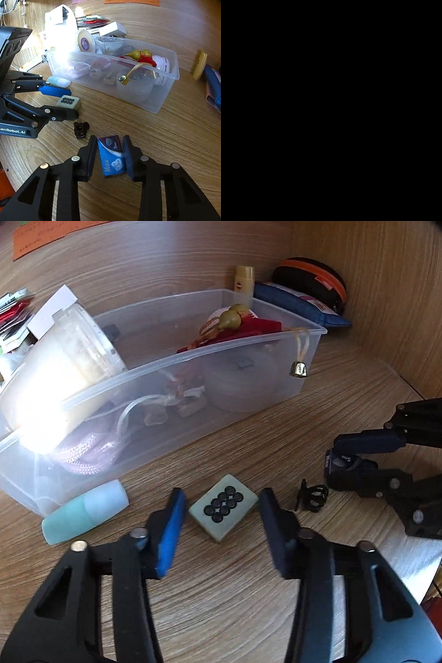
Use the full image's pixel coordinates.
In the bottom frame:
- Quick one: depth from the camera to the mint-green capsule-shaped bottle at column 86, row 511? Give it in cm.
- 10.6 cm
